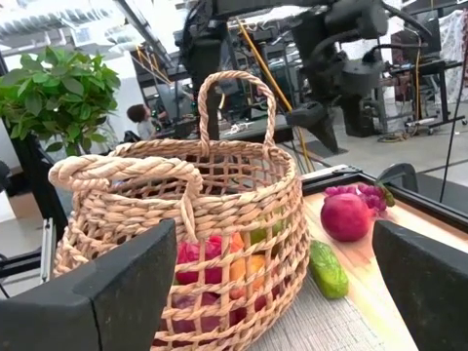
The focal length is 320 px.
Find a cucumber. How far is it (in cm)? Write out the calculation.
Location: (325, 266)
Edge pixels: (313, 275), (338, 263)
Span in the image = √((338 − 313)² + (275 − 263)²) = 28 px
Physical span ≈ 3.7 cm
Depth = focal length × physical span ÷ span in the image = 320 × 3.7 ÷ 28 = 42.3 cm
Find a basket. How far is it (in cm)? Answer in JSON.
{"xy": [227, 211], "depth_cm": 25.3}
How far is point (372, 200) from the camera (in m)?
0.59
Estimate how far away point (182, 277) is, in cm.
26.1
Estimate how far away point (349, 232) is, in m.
0.50
